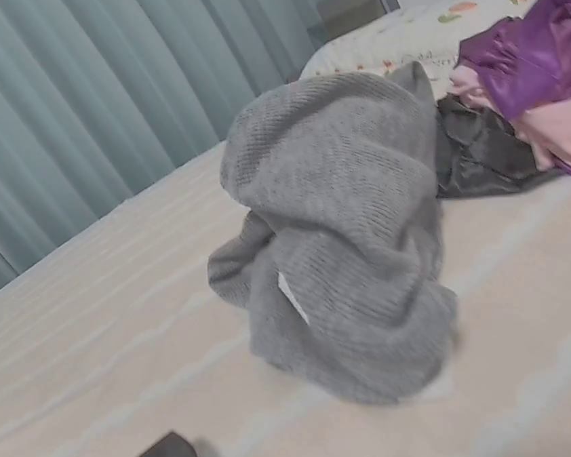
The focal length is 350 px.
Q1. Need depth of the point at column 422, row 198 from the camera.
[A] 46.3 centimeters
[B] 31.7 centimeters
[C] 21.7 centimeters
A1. [C] 21.7 centimeters

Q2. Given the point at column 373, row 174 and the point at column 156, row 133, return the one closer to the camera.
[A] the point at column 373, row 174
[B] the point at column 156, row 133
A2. [A] the point at column 373, row 174

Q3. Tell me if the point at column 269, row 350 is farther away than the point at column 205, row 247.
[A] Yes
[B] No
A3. [B] No

